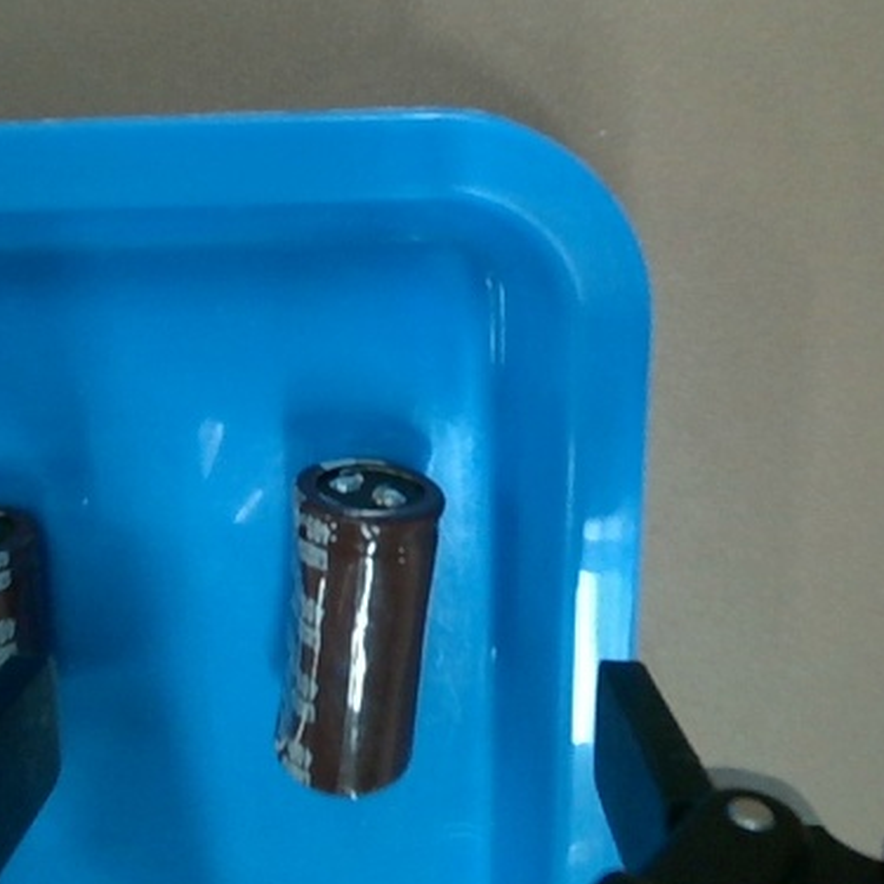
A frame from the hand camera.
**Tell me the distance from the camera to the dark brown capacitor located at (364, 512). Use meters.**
0.164 m

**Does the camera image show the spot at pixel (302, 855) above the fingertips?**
no

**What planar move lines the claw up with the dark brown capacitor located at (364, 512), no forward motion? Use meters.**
0.007 m to the right, 0.035 m up

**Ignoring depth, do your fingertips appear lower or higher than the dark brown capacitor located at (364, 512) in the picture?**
lower

